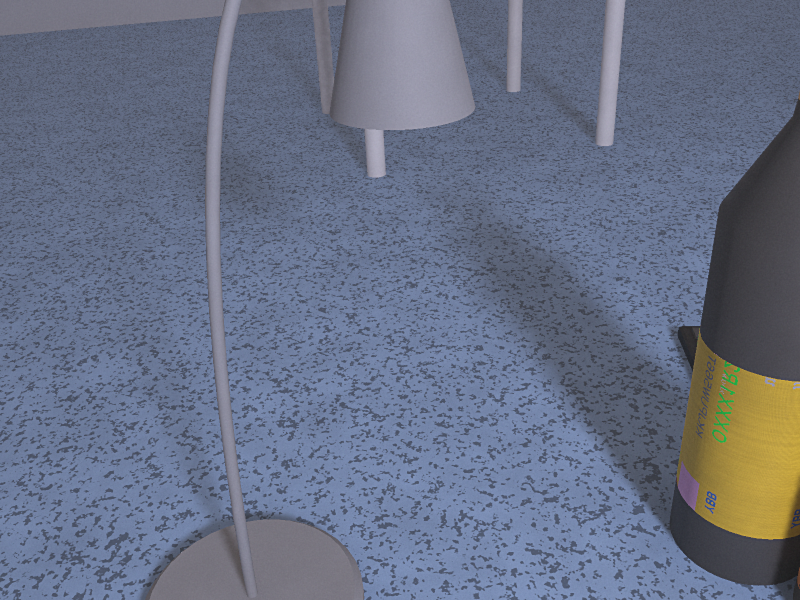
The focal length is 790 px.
[request] How far does the point at 783,530 lie from the point of view of this shot in cm? Leave out the unit.
[reply] 47.5
[request] Estimate the real-world distance between the point at 783,530 and the point at 687,347. In cm, please. Leave out the unit.
[reply] 26.5
[request] At what distance from the camera does the point at 687,347 appear in cm? Leave out the unit.
[reply] 72.0
[request] Are the camera and the point at 726,421 separated by more than 20 cm?
[reply] yes
[request] If I drew a straight line from the point at 726,421 to the point at 701,563, how long would it be in cm? Leave out the unit.
[reply] 11.4
[request] How far away does the point at 286,567 sit from the point where this was shot in cm? Leave out the unit.
[reply] 50.5
[request] What's the z-distance of the point at 684,518 from the camera in cm? Leave out the unit.
[reply] 51.5
